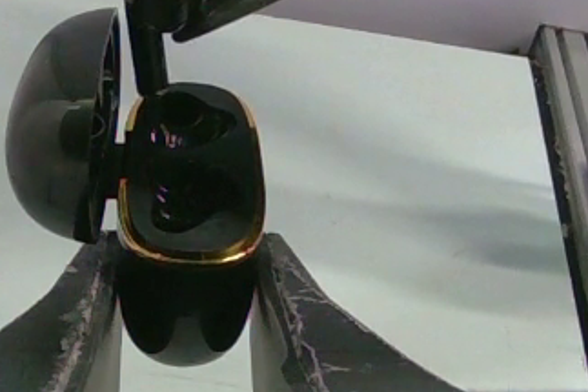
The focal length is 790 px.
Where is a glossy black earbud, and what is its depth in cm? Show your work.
Position in the image: (60, 123)
Edge pixels: (8, 122), (115, 126)
Size in the image = √((115 - 8)² + (126 - 122)²) = 107 px
Physical size ≈ 1.6 cm
Depth = focal length × physical size / size in the image = 790 × 1.6 / 107 = 11.8 cm
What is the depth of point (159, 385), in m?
0.475
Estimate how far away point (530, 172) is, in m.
0.645
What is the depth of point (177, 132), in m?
0.125
